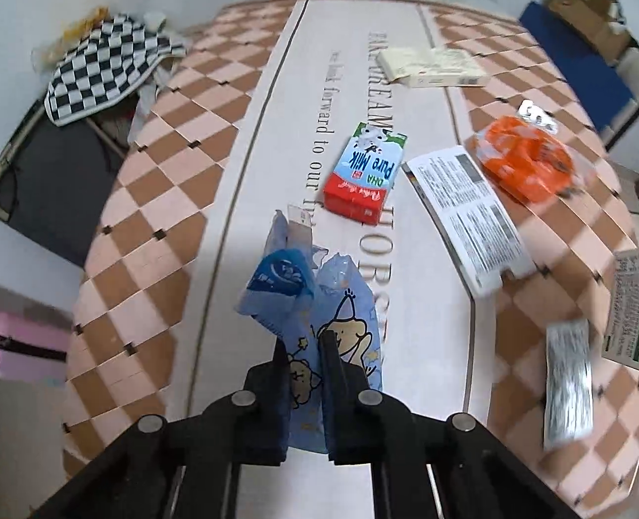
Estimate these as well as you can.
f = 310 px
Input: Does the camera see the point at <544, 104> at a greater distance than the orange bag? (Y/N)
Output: Y
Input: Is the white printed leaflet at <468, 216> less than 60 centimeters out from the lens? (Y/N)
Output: Y
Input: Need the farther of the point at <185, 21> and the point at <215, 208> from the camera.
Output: the point at <185, 21>
